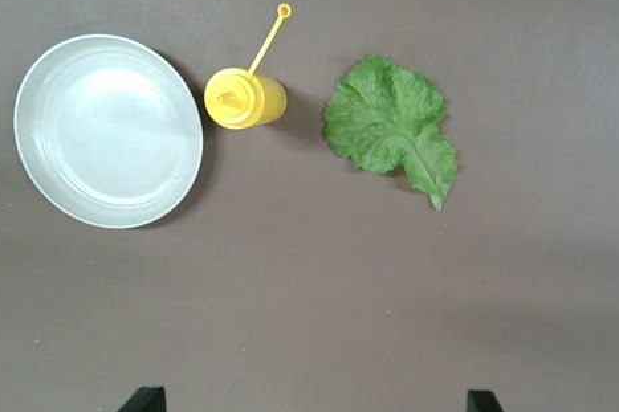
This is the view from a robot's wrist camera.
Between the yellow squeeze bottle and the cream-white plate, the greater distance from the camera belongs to the cream-white plate.
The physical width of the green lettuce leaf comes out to 14 centimeters.
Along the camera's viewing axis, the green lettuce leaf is 52 centimeters out.
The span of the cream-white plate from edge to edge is 20 centimeters.
